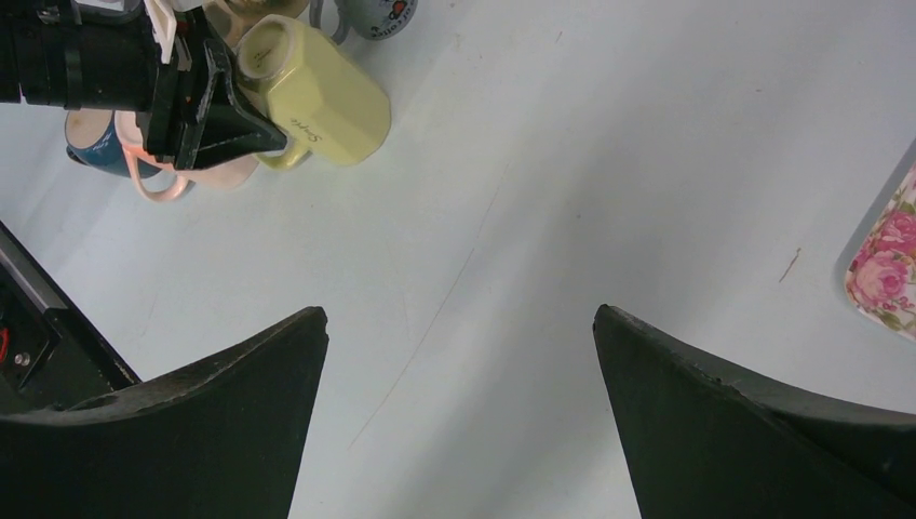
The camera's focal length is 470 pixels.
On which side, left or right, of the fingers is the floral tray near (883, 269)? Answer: right
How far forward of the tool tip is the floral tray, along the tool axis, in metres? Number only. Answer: 0.091
